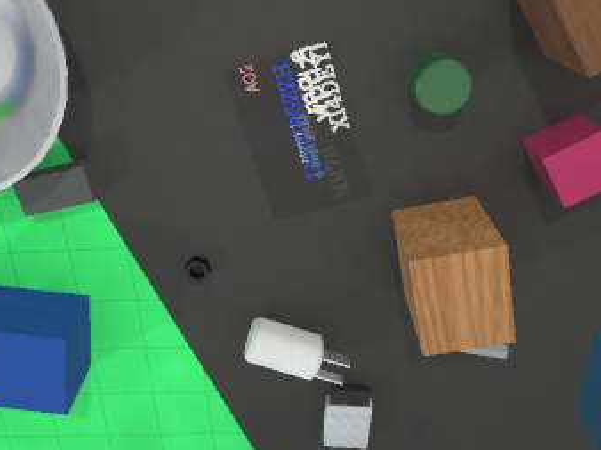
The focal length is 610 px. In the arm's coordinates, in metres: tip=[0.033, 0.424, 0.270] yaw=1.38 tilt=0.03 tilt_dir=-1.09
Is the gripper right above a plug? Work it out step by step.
Plug: pixel (290, 351)
Where the gripper would land: (275, 63)
Gap right in the picture ≈ 0.009 m
Gap up in the picture ≈ -0.156 m
Picture right, in the arm's axes = (cos(yaw), sin(yaw)) = (cos(1.38), sin(1.38)) = (0.190, 0.982)
Picture up, in the arm's axes = (-sin(yaw), cos(yaw)) = (-0.982, 0.190)
Move = gap right * picture right + gap up * picture up = 0.009 * (0.190, 0.982) + (-0.156) * (-0.982, 0.190) = (0.155, -0.021) m
Target = tip + move = (0.033, 0.424) + (0.155, -0.021) = (0.188, 0.403) m
Distance to move = sqrt(0.155^2 + (-0.021)^2) = 0.156 m
Lined up (within 0.02 m)? 0.156 >= 0.02, so no
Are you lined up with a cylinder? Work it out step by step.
Cylinder: pixel (440, 82)
Where the gripper would land: (275, 63)
Gap right in the picture ≈ 0.076 m
Gap up in the picture ≈ -0.005 m
Picture right, in the arm's axes = (cos(yaw), sin(yaw)) = (cos(1.38), sin(1.38)) = (0.190, 0.982)
Picture up, in the arm's axes = (-sin(yaw), cos(yaw)) = (-0.982, 0.190)
Move = gap right * picture right + gap up * picture up = 0.076 * (0.190, 0.982) + (-0.005) * (-0.982, 0.190) = (0.019, 0.074) m
Target = tip + move = (0.033, 0.424) + (0.019, 0.074) = (0.052, 0.498) m
Distance to move = sqrt(0.019^2 + 0.074^2) = 0.076 m
Lined up (within 0.02 m)? 0.076 >= 0.02, so no
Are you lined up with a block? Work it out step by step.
Block: pixel (454, 276)
Where the gripper would land: (275, 63)
Gap right in the picture ≈ 0.084 m
Gap up in the picture ≈ -0.088 m
Picture right, in the arm's axes = (cos(yaw), sin(yaw)) = (cos(1.38), sin(1.38)) = (0.190, 0.982)
Picture up, in the arm's axes = (-sin(yaw), cos(yaw)) = (-0.982, 0.190)
Move = gap right * picture right + gap up * picture up = 0.084 * (0.190, 0.982) + (-0.088) * (-0.982, 0.190) = (0.102, 0.066) m
Target = tip + move = (0.033, 0.424) + (0.102, 0.066) = (0.135, 0.490) m
Distance to move = sqrt(0.102^2 + 0.066^2) = 0.121 m
Lined up (within 0.02 m)? 0.121 >= 0.02, so no
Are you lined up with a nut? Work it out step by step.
Nut: pixel (198, 274)
Where the gripper would land: (275, 63)
Gap right in the picture ≈ -0.045 m
Gap up in the picture ≈ -0.121 m
Picture right, in the arm's axes = (cos(yaw), sin(yaw)) = (cos(1.38), sin(1.38)) = (0.190, 0.982)
Picture up, in the arm's axes = (-sin(yaw), cos(yaw)) = (-0.982, 0.190)
Move = gap right * picture right + gap up * picture up = -0.045 * (0.190, 0.982) + (-0.121) * (-0.982, 0.190) = (0.110, -0.067) m
Target = tip + move = (0.033, 0.424) + (0.110, -0.067) = (0.143, 0.357) m
Distance to move = sqrt(0.110^2 + (-0.067)^2) = 0.129 m
Lined up (within 0.02 m)? 0.129 >= 0.02, so no
